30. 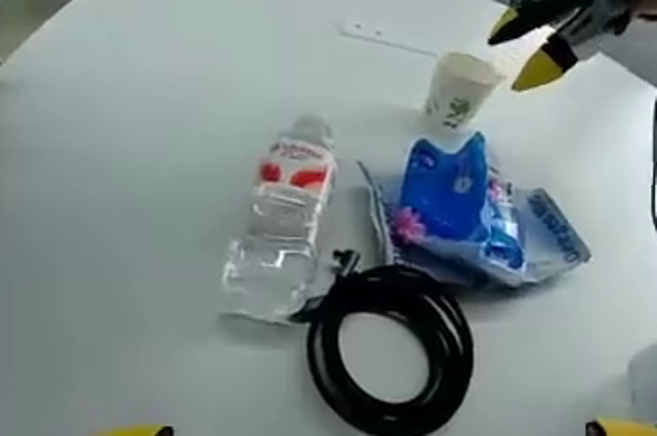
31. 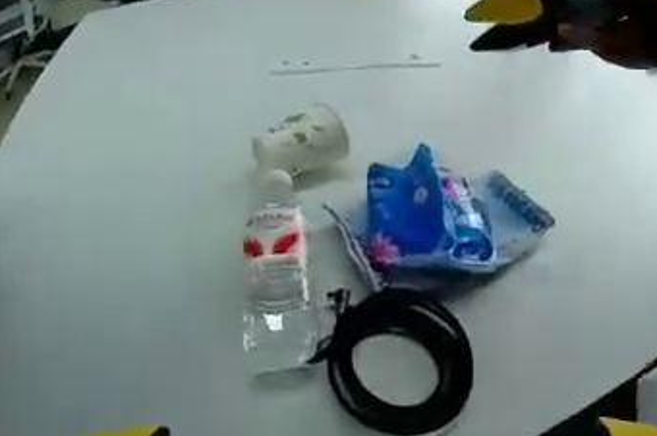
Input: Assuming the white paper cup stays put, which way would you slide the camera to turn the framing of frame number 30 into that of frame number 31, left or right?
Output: Right.
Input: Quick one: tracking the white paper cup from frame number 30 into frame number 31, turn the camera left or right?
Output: Left.
